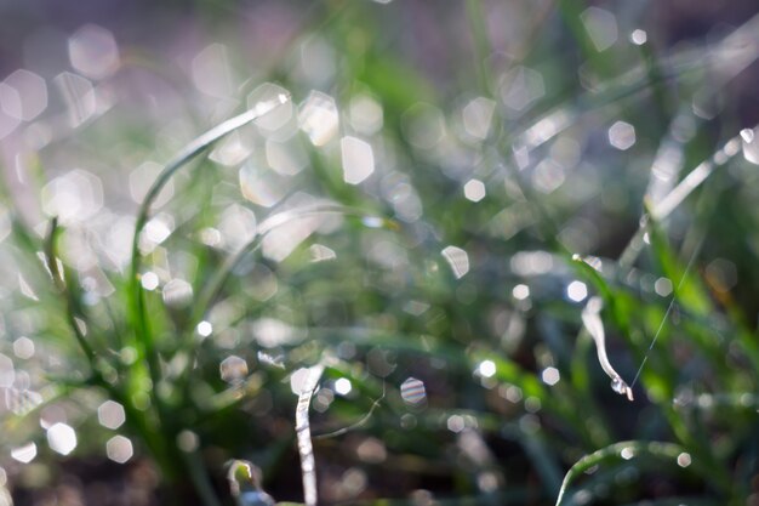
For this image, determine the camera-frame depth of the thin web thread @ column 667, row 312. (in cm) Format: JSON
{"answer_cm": 27.2}
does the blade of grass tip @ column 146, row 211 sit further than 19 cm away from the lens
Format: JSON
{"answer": true}
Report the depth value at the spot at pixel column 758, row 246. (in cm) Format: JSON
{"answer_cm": 36.4}
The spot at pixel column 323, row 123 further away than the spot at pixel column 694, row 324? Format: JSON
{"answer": true}
